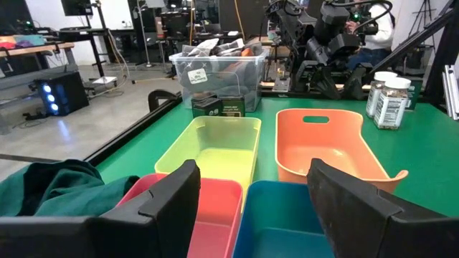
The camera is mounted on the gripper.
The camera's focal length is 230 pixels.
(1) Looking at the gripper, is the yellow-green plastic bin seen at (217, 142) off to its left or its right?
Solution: From what I can see, left.
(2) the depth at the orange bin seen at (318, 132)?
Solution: It's roughly 43.4 centimetres from the lens.
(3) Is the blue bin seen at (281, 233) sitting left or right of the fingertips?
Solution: I'd say right.
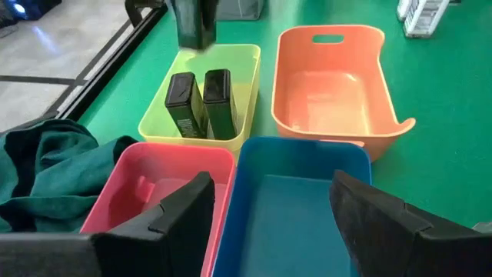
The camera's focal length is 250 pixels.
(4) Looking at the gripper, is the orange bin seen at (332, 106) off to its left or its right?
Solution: From what I can see, right.
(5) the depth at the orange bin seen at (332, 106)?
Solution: It's roughly 37.1 centimetres from the lens.
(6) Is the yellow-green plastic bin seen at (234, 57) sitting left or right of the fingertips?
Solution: I'd say left.
